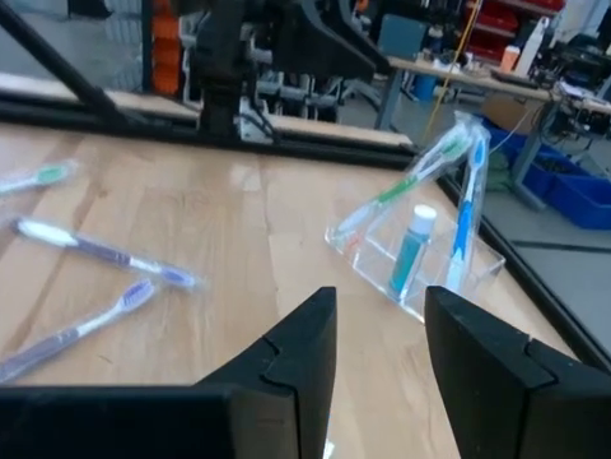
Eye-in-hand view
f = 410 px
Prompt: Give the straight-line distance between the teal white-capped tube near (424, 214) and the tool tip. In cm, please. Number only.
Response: 28.8

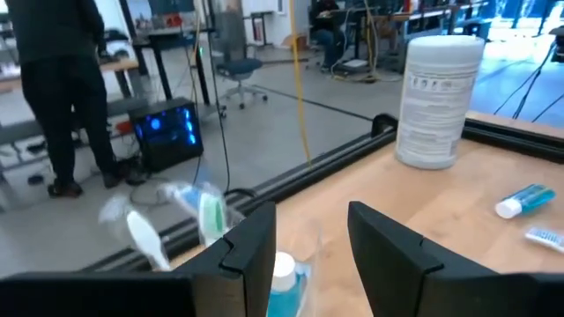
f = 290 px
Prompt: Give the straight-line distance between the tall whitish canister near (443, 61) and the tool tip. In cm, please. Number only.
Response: 41.8

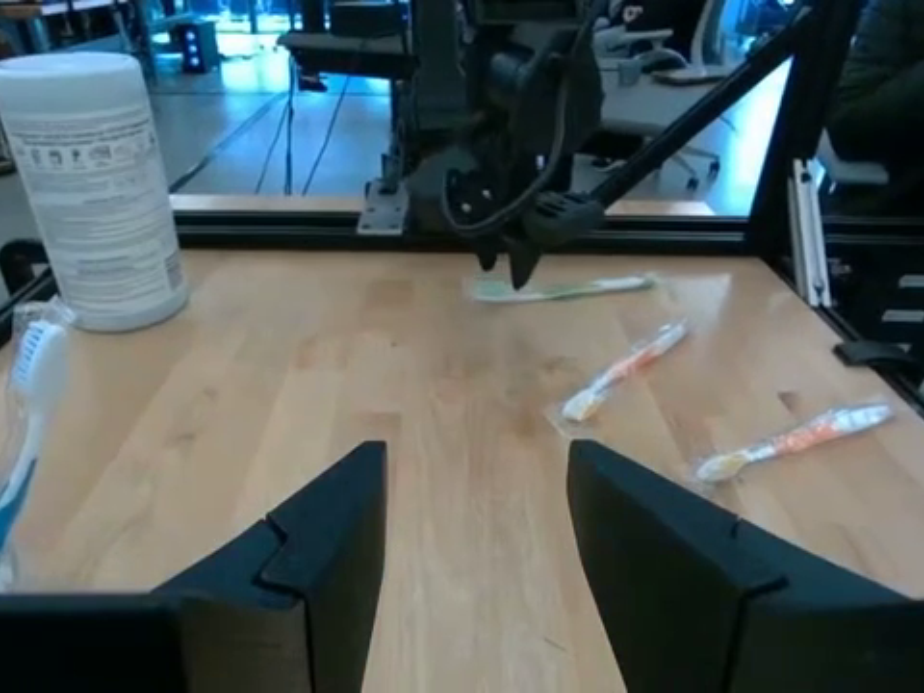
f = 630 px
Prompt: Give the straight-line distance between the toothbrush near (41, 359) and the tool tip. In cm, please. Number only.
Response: 17.6

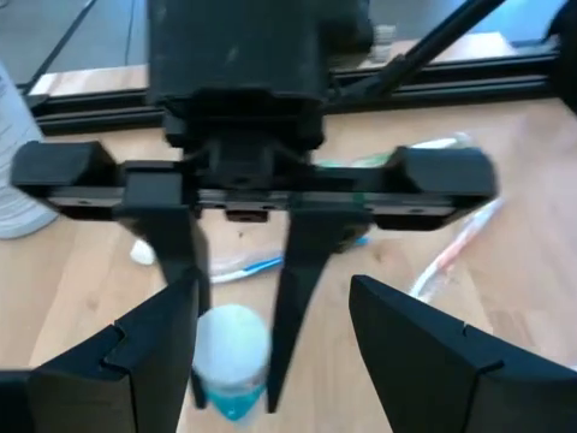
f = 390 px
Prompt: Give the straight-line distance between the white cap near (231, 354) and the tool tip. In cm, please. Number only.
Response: 2.1

